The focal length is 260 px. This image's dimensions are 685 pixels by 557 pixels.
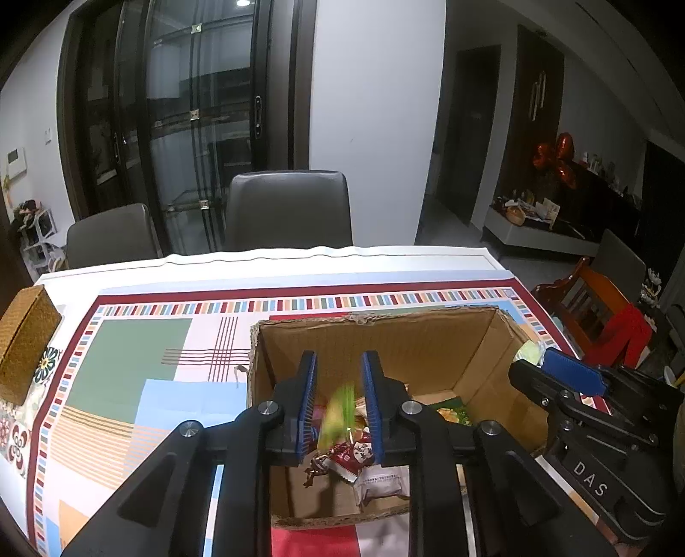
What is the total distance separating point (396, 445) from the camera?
0.064 metres

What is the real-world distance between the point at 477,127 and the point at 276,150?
2325 millimetres

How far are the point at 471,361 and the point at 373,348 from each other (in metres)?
0.135

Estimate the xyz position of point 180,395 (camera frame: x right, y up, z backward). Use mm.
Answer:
(-209, -137, -282)

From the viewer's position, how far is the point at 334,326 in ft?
0.681

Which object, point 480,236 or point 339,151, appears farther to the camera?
point 480,236

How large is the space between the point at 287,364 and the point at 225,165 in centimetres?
129.6

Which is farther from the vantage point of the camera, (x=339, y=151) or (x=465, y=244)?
(x=465, y=244)

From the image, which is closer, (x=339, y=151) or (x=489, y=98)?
(x=339, y=151)

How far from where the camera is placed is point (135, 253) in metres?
0.563

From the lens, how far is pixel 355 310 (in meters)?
0.431

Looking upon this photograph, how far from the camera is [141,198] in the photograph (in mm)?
1203

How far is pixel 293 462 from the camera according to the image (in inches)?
2.58

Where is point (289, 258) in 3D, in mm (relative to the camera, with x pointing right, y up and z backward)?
(-106, 70, -547)

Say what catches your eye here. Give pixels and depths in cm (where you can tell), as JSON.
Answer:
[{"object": "white packet", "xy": [381, 484], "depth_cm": 19.2}, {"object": "blurred yellow-green packet", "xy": [340, 411], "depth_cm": 25.5}, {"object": "dark red wrapper", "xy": [351, 456], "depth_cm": 21.7}, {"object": "open cardboard box", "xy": [385, 334], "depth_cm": 22.1}, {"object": "woven box", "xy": [23, 338]}]

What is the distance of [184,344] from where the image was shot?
1.144 ft

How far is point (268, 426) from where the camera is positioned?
0.232 feet

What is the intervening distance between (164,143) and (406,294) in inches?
55.85
